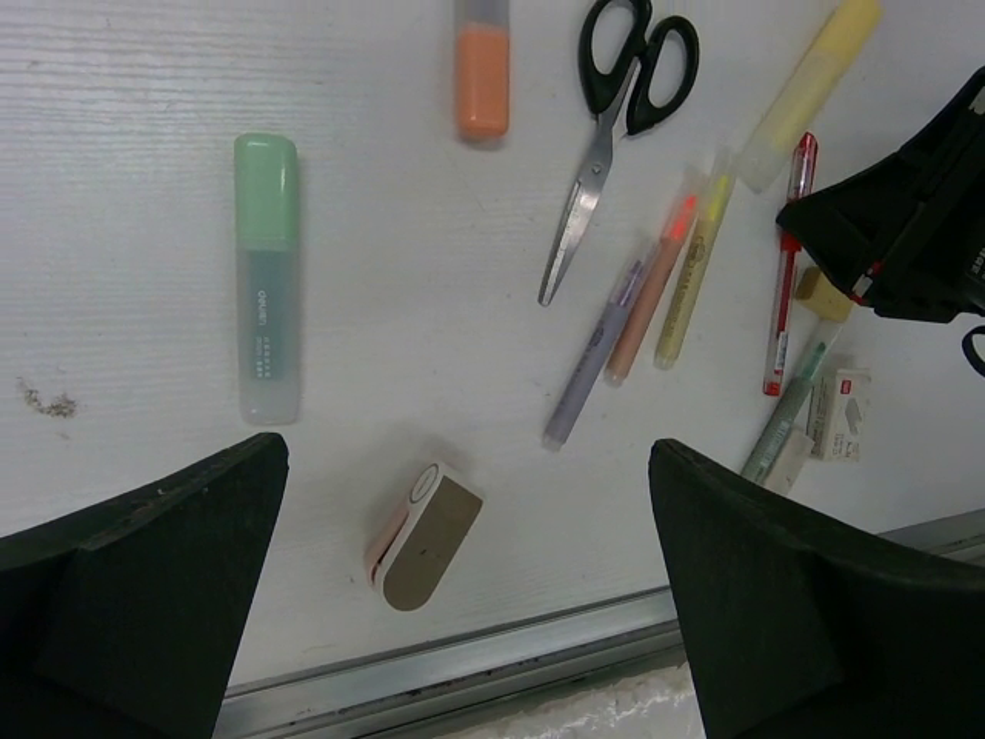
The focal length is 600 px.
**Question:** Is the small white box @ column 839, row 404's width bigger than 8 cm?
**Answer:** No

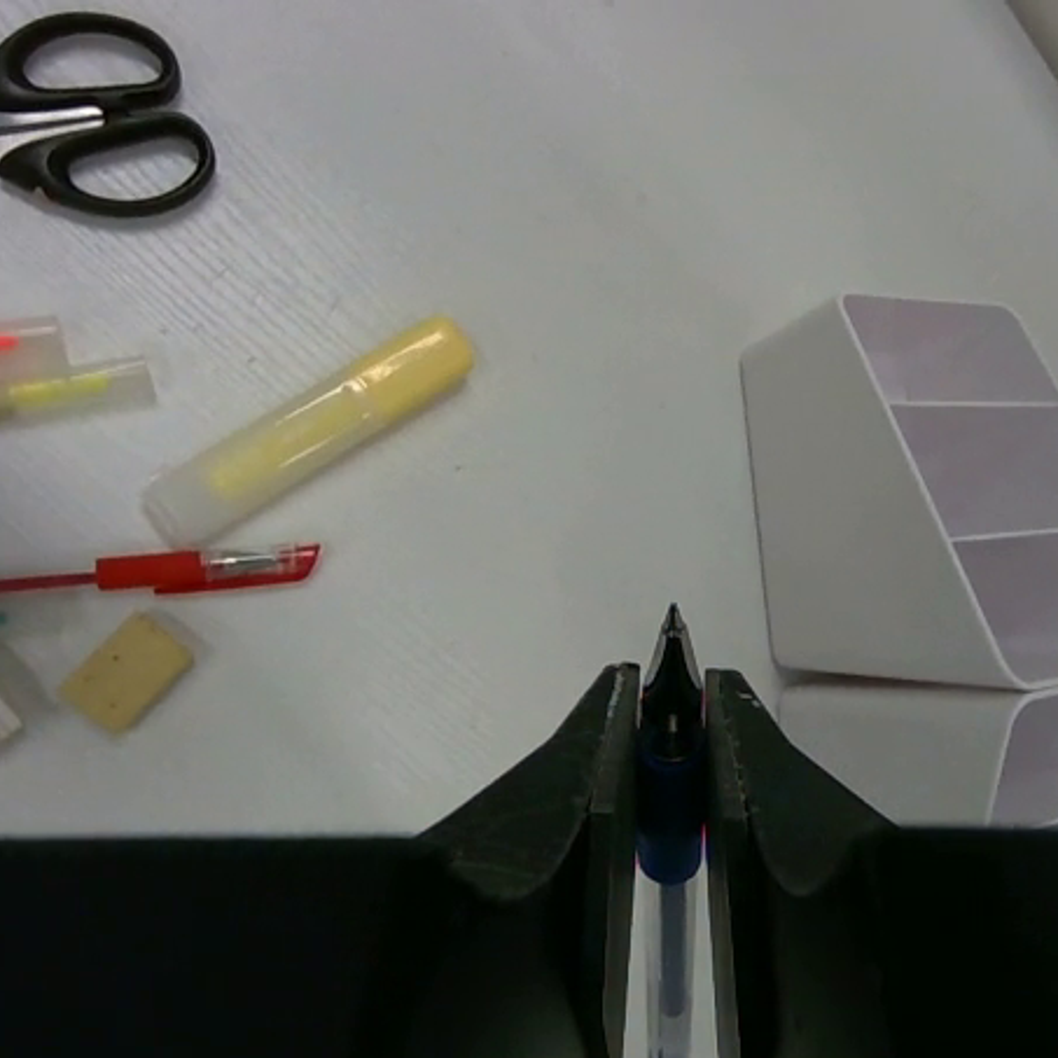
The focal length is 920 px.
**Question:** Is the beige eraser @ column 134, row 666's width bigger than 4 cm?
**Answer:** No

